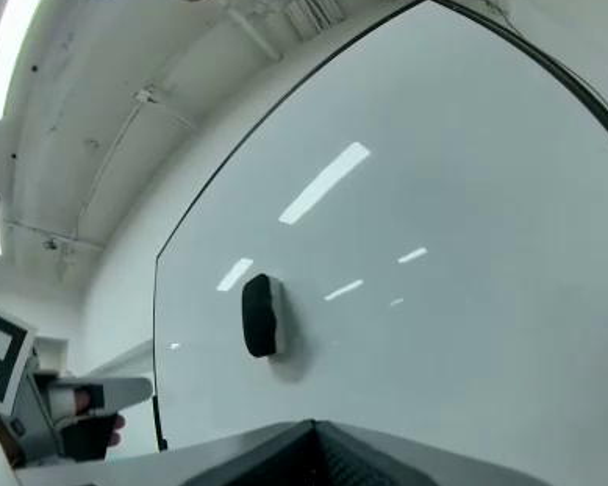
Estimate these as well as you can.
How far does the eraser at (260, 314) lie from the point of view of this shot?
29.6 cm.

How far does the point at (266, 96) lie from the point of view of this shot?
136.3 cm.

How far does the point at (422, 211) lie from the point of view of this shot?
22.5 cm.

